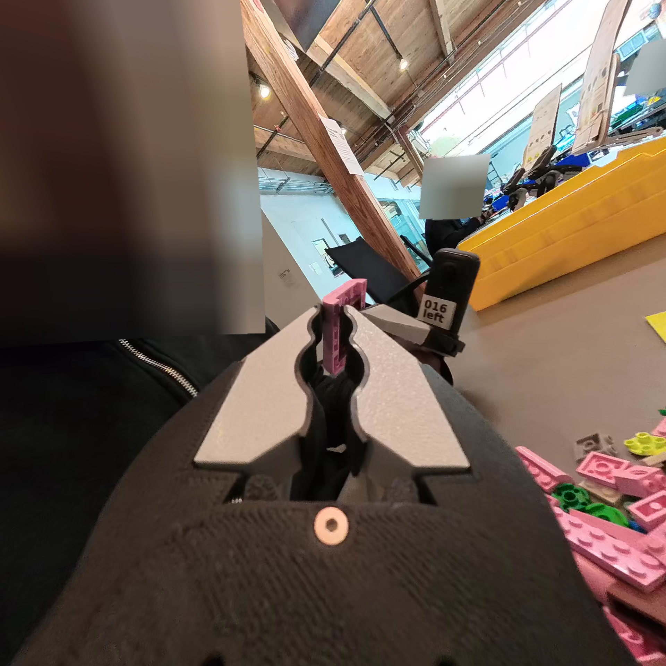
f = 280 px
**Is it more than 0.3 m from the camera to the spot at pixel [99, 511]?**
No

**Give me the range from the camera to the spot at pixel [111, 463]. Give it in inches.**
7 in

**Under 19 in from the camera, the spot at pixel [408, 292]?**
No

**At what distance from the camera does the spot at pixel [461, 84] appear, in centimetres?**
491 cm

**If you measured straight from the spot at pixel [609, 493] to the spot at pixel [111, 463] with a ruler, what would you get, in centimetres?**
29 cm

